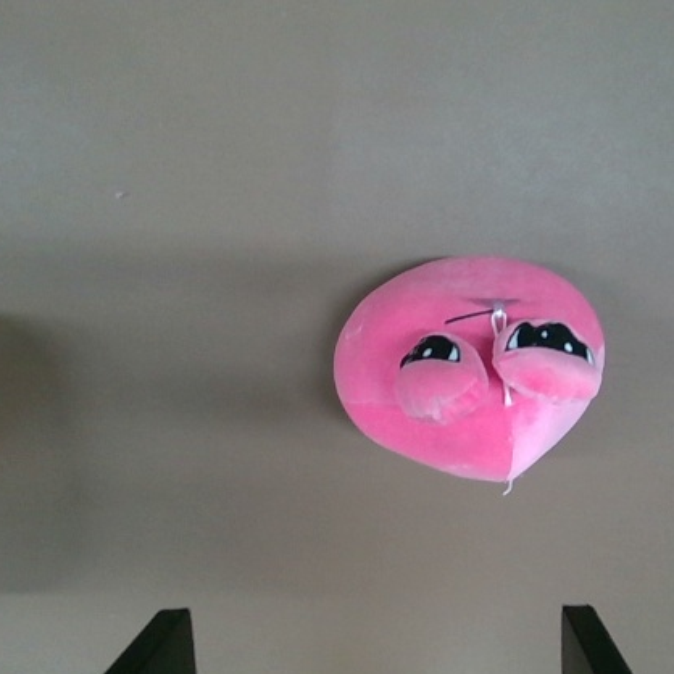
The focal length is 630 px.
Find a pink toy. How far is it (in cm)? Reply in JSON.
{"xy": [468, 361], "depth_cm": 32.7}
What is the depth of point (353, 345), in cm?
41.8
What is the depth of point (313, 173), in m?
0.463
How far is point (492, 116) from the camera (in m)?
0.455
